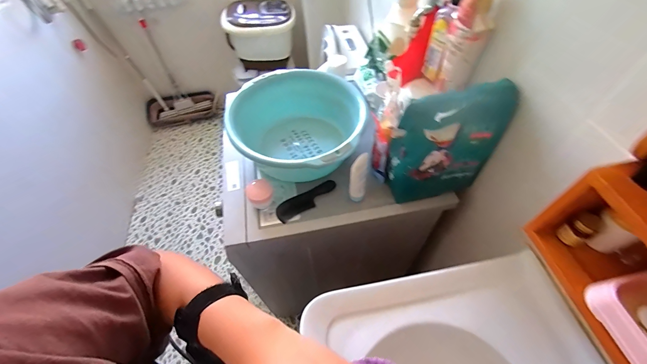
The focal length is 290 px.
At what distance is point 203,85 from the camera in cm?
199.4

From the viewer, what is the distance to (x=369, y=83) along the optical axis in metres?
0.915

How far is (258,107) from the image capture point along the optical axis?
33.09 inches

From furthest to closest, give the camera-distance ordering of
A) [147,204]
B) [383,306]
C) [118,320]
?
1. [147,204]
2. [383,306]
3. [118,320]

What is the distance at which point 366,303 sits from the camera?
0.547 meters

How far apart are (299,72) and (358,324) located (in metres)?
0.678

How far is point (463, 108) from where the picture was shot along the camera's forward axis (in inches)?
19.92

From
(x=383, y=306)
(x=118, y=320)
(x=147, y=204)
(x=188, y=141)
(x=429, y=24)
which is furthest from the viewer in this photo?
(x=188, y=141)

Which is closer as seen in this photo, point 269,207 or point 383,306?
point 383,306

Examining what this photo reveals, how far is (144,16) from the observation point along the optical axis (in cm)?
160.7

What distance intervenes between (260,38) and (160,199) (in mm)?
1099

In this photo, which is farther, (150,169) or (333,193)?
(150,169)

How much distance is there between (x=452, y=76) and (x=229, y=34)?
1.399 m

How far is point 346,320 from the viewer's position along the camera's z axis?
540mm

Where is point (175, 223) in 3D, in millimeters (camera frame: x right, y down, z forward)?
(-839, 235, 1616)

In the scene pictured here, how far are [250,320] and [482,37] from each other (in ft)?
2.050

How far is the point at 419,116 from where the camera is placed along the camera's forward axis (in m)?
0.524

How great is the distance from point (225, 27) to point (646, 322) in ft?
6.034

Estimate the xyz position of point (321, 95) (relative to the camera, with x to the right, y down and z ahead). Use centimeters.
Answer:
(-0.7, -26.9, 89.3)

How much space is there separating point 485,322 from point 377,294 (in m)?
0.203

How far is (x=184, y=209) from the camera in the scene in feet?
5.450

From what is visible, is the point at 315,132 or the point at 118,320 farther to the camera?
the point at 315,132

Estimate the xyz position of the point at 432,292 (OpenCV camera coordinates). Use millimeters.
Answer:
(211, 214, 552)
